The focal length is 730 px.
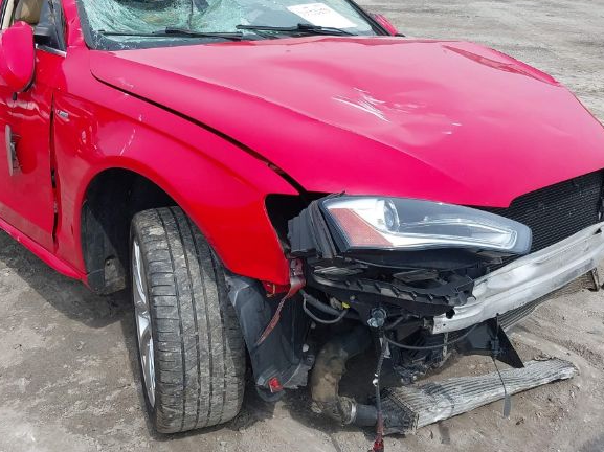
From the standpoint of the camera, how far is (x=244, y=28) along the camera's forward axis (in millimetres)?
3197

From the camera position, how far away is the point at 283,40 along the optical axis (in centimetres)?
311

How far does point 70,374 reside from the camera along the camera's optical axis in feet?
9.69

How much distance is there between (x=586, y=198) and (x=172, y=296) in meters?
1.47

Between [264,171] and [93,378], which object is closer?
[264,171]

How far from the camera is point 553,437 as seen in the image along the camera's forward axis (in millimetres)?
2644

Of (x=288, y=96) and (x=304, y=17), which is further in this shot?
(x=304, y=17)

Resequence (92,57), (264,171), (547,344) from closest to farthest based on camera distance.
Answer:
(264,171) → (92,57) → (547,344)

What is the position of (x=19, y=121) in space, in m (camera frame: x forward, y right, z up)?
(3.01, -1.19, 0.44)

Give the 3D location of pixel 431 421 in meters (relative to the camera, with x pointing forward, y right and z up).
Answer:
(2.52, 0.44, -0.66)

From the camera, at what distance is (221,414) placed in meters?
2.48

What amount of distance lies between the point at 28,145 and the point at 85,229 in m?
0.50

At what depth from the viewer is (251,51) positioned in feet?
9.24

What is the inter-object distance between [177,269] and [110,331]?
3.59 feet

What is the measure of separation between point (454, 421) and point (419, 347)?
0.67m

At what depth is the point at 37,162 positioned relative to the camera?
2970 millimetres

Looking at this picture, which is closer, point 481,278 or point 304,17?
point 481,278

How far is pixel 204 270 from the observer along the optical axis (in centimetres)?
235

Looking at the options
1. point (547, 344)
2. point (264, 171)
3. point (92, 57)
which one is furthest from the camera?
point (547, 344)

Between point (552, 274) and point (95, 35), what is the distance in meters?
1.90

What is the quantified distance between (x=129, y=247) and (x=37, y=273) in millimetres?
1206

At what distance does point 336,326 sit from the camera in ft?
7.94

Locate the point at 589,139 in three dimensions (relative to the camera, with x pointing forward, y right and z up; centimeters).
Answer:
(263, 103, 31)
